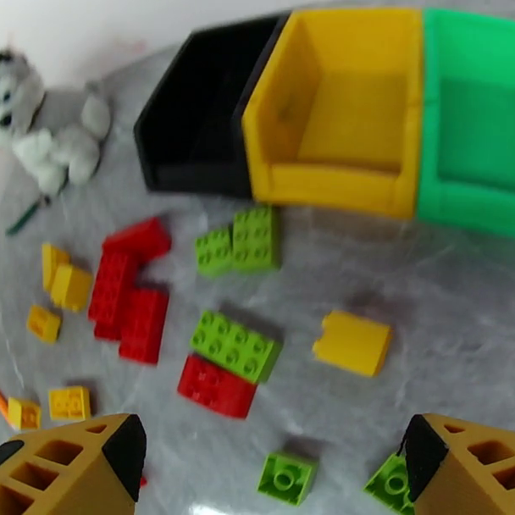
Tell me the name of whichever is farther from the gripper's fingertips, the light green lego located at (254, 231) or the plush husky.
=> the plush husky
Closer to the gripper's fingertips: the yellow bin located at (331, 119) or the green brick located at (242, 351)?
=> the green brick
